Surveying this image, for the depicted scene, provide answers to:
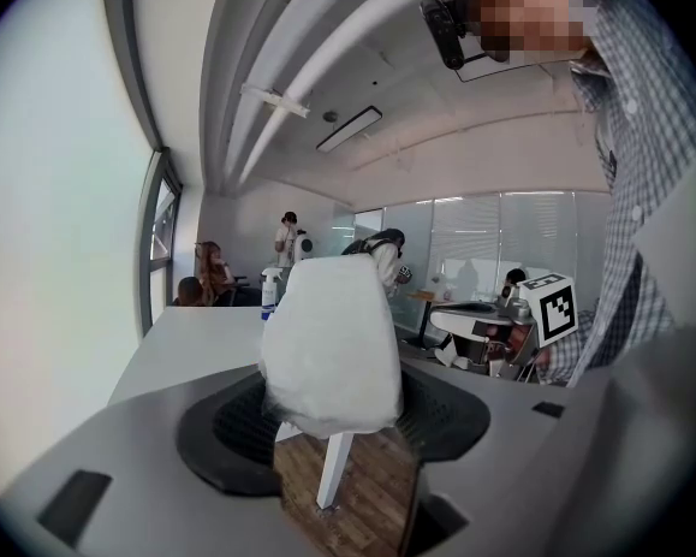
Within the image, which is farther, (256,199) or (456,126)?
(256,199)

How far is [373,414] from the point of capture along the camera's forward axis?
7.0cm

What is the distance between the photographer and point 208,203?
252.1cm

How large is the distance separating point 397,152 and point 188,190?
3.765 m

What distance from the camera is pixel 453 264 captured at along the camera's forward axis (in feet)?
8.531

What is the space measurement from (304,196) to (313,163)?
0.870m

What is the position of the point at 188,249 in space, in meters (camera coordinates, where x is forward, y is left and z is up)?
(1.684, 1.896, 0.332)

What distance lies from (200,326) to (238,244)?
2.879m

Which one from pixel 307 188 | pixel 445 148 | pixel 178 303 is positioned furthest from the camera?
pixel 307 188

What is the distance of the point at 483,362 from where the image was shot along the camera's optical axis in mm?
233

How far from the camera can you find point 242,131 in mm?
1033

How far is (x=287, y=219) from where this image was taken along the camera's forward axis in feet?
8.768

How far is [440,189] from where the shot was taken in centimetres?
273.2

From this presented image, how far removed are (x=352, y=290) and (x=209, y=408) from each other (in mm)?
80

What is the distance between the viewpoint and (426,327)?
2.789 metres

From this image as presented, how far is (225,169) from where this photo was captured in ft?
5.517

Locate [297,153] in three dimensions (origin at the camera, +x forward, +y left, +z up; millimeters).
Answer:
(3368, 1084, 2748)

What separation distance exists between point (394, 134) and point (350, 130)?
123.6cm

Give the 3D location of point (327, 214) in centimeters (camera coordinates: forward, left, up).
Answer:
(401.9, 46.8, 148.4)

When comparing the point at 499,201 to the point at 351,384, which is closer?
the point at 351,384

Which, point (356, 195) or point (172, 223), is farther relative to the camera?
point (356, 195)

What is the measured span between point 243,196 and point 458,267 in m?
3.918

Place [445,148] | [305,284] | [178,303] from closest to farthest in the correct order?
[305,284] → [178,303] → [445,148]
